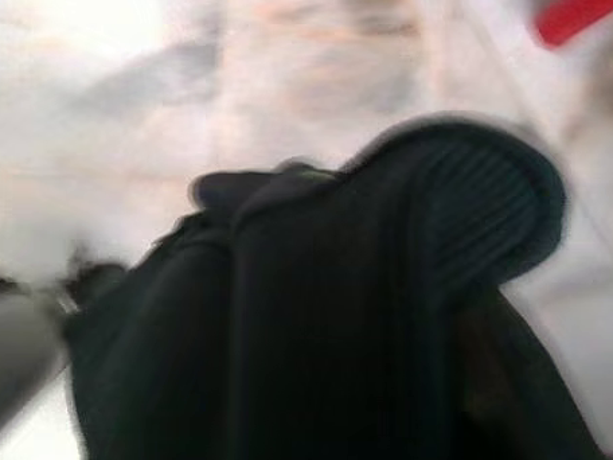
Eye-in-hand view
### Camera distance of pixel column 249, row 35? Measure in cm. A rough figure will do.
68 centimetres

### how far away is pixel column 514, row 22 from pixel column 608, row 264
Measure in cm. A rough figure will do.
38 centimetres

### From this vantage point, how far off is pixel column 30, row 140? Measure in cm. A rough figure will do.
64 centimetres

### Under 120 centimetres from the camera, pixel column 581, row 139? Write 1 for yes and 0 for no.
1

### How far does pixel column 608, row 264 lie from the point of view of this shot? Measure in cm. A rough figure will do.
82 centimetres

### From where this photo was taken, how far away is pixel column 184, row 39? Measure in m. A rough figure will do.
0.67 metres

